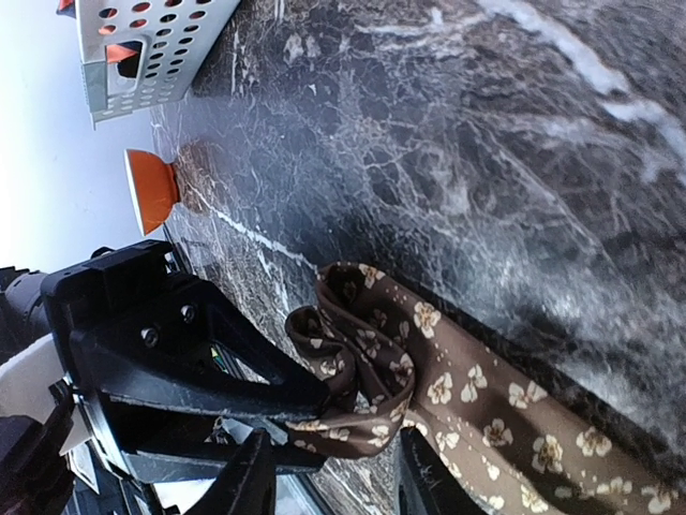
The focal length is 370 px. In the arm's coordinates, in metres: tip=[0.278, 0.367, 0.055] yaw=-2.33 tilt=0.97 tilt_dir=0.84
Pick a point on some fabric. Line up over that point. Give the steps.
Fabric: at (377, 342)
Where the gripper would land: (393, 410)
Offset right in the image ~ -0.021 m
Offset up in the image ~ 0.009 m
Image right, in the arm's axes = (cos(yaw), sin(yaw)) = (cos(-2.33), sin(-2.33)) = (-0.688, -0.725)
Image up, in the arm's axes = (-sin(yaw), cos(yaw)) = (0.725, -0.688)
Move = offset right * image right + offset up * image up = -0.021 * (-0.688, -0.725) + 0.009 * (0.725, -0.688) = (0.021, 0.009) m
Goal = tip + move = (0.278, 0.367) + (0.021, 0.009) = (0.299, 0.376) m
Length of the move = sqrt(0.021**2 + 0.009**2) = 0.023 m
Already lined up (within 0.02 m)? 0.023 >= 0.02, so no
